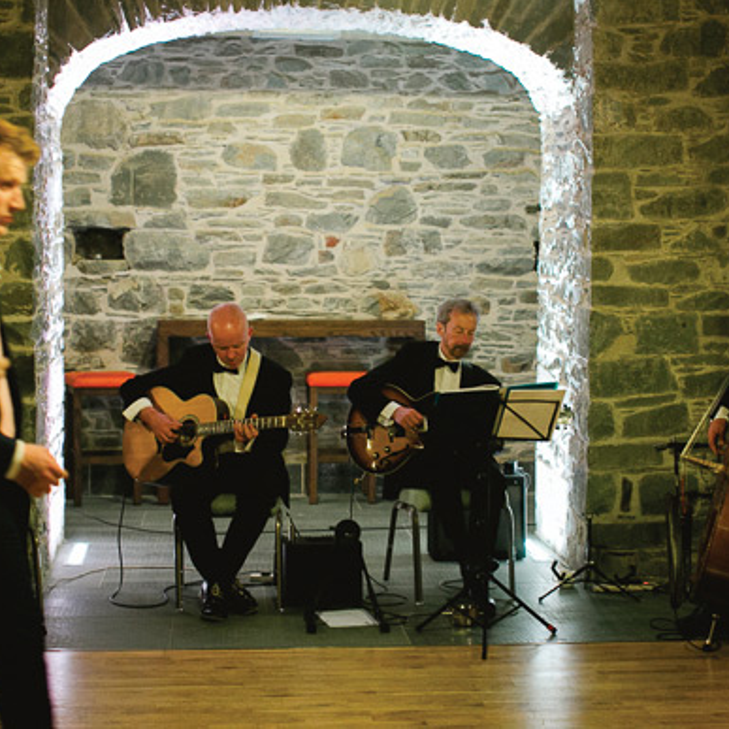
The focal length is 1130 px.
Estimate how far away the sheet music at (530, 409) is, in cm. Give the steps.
Opposite edges: (497, 413), (560, 413)
Physical span ≈ 25.6 cm
Apparent span = 560 - 497 = 63 px
Depth = focal length * physical span / apparent span = 1130 * 25.6 / 63 = 459.2 cm
